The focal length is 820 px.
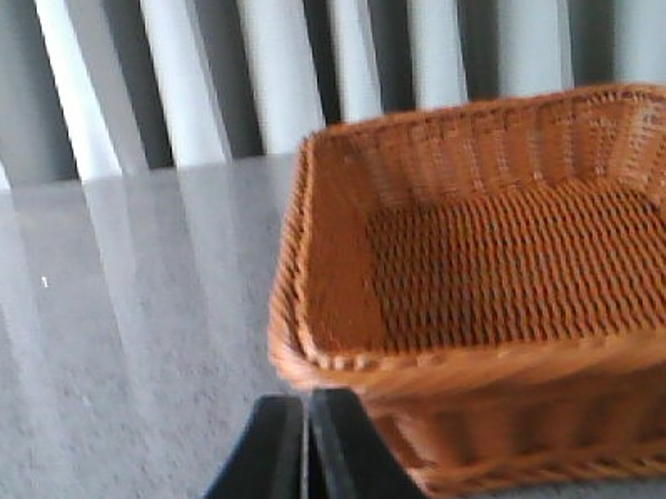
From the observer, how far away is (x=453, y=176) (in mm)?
553

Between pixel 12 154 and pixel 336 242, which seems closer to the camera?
pixel 336 242

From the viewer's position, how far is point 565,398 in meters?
0.276

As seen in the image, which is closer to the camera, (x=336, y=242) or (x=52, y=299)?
(x=336, y=242)

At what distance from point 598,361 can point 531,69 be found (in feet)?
1.761

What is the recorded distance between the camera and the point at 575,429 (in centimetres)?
29.4

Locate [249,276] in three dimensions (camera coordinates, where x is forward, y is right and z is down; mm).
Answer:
(527, -54, 17)

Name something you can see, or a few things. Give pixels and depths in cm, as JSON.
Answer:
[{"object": "brown wicker basket", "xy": [456, 374], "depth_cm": 27.0}]

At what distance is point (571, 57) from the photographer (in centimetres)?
75.6

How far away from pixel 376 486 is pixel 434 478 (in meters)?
0.233

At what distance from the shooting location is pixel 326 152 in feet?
1.745

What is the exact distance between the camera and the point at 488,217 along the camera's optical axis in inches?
20.88

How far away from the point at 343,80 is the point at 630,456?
0.523 metres

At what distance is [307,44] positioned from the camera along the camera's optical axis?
752 millimetres

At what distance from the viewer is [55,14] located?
2.372 feet

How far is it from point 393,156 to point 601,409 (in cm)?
29.5

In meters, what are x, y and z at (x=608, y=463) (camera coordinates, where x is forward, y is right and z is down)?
(0.309, 0.102, 0.079)

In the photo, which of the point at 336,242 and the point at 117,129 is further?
the point at 117,129
